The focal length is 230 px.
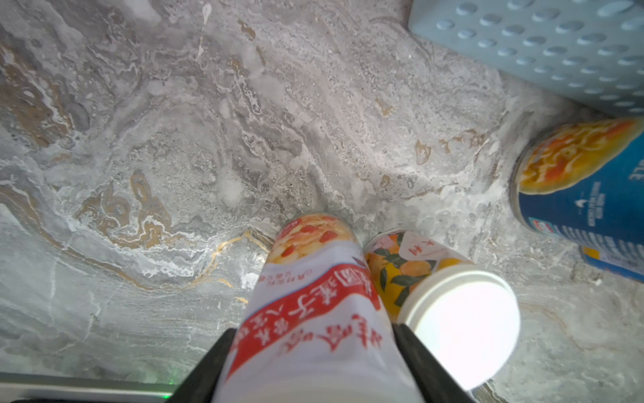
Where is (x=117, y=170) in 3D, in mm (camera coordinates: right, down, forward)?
(-123, -20, 139)

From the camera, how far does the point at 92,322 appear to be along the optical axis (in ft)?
0.511

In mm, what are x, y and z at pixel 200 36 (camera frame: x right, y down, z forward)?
(-67, -92, 132)

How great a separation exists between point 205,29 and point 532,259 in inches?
11.89

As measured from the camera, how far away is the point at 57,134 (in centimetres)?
13.1

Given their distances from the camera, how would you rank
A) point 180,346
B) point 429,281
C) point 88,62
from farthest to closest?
point 180,346 > point 88,62 > point 429,281

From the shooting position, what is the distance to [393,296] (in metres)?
0.114

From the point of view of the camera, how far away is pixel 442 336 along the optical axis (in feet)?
0.331

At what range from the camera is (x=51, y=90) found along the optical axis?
0.127 m

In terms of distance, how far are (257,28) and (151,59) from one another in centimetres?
6.3

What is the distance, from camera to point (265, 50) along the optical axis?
0.138 metres

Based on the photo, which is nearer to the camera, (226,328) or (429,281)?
(429,281)

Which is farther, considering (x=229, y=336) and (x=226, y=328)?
(x=226, y=328)

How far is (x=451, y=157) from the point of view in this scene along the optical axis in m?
0.169

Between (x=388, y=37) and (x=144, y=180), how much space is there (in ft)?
0.584

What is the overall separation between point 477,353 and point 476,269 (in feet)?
0.133

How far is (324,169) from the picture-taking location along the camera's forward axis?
0.516 ft
